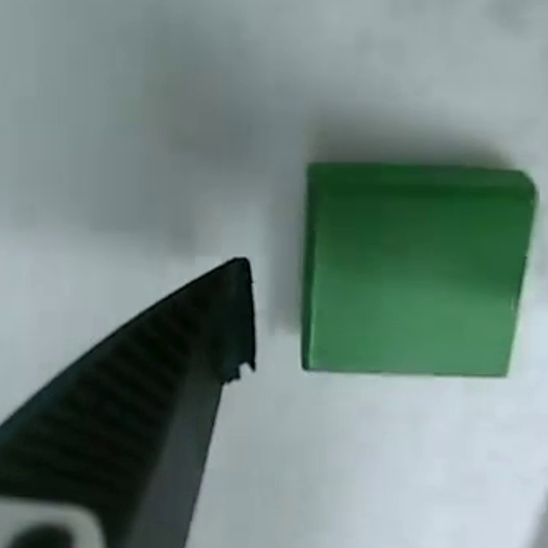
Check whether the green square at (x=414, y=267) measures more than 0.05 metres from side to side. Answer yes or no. No.
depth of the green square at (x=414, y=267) The camera is 0.118 metres from the green square at (x=414, y=267).
